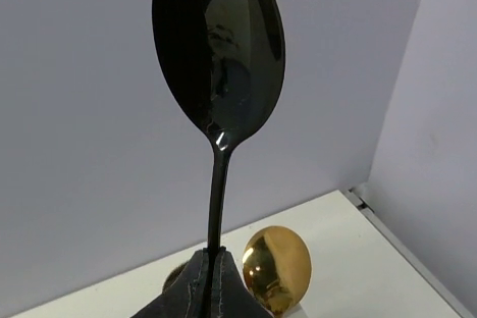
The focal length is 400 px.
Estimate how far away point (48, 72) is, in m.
0.25
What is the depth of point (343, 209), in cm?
45.7
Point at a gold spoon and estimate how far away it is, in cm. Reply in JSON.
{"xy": [276, 264], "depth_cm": 20.7}
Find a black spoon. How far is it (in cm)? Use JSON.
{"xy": [216, 52], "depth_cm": 11.7}
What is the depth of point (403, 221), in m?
0.46
